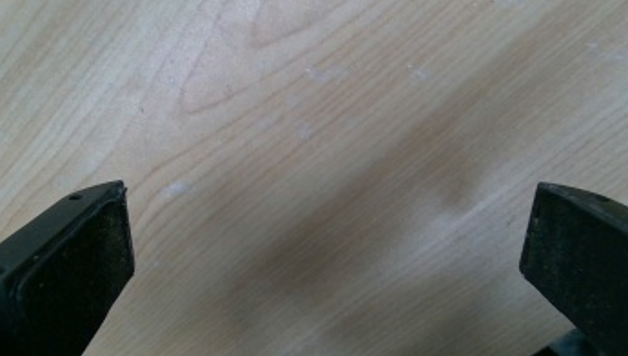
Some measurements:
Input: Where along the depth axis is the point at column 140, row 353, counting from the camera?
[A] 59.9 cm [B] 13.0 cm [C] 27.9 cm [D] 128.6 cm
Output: [B]
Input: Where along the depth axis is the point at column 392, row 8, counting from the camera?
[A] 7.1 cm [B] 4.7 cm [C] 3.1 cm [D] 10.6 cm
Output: [D]
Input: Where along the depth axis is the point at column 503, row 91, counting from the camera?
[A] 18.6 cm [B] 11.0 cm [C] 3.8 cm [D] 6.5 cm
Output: [B]
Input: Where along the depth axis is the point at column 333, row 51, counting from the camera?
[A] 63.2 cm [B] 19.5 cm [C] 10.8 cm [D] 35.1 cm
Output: [C]
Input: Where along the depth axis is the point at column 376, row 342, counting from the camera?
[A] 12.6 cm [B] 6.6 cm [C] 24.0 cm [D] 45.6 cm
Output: [A]
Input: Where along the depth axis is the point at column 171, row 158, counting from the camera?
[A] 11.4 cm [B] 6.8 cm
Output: [A]
